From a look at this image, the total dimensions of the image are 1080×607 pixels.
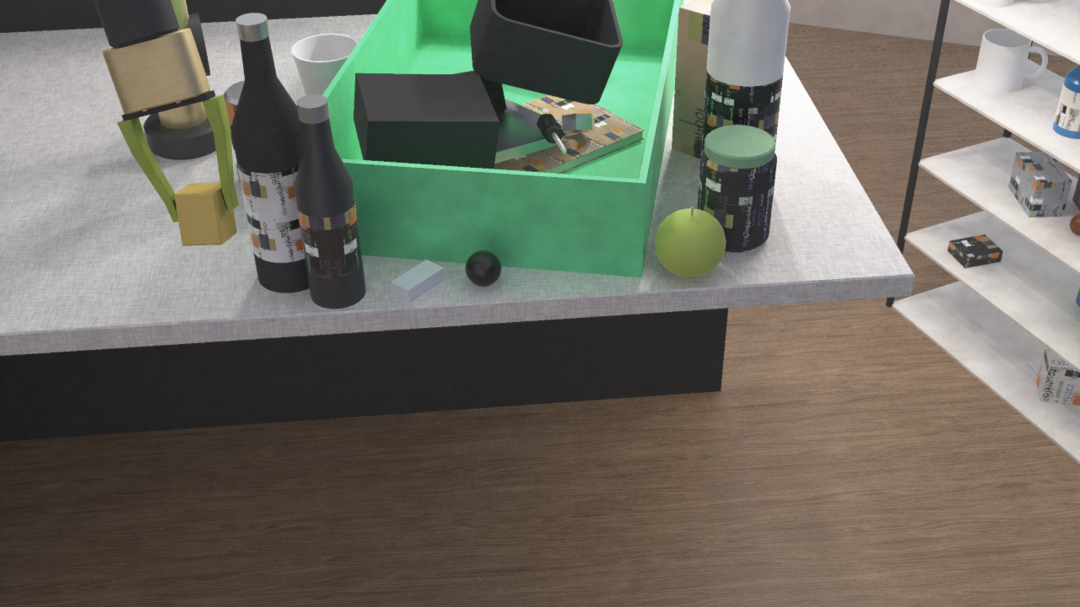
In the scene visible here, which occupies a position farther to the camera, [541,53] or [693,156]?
[693,156]

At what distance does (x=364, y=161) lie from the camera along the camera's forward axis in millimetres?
1342

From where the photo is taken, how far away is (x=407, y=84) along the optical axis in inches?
56.75

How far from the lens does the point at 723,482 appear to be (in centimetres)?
229.1

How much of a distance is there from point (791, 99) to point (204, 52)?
783mm

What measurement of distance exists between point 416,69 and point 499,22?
1.249 feet

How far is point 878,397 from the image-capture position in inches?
97.60

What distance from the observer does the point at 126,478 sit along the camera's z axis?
232.6 cm

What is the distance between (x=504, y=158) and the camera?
1.46 m

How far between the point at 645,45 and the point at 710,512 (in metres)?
0.87

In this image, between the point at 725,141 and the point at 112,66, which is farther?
the point at 725,141

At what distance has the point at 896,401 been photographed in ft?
8.10

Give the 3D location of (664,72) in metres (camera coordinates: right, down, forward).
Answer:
(0.152, -0.282, 1.510)

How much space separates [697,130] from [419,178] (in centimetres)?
40.4

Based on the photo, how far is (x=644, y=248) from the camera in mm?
1361

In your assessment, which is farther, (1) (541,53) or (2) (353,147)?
(2) (353,147)

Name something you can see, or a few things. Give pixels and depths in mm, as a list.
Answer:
- block [203, 215]: 1159 mm
- screwdriver [551, 130]: 1442 mm

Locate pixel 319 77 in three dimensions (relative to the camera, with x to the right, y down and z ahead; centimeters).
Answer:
(-29.4, -30.1, 165.2)
